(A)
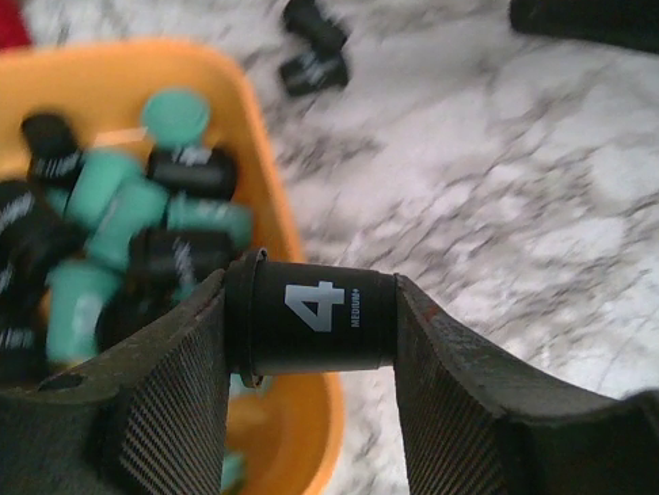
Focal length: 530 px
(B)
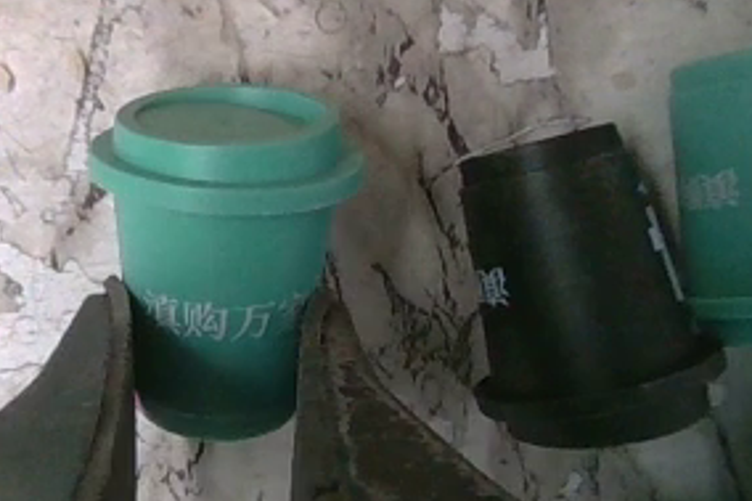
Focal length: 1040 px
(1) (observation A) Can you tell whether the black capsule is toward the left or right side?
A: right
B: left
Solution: B
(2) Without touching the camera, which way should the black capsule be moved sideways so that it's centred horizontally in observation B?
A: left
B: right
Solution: A
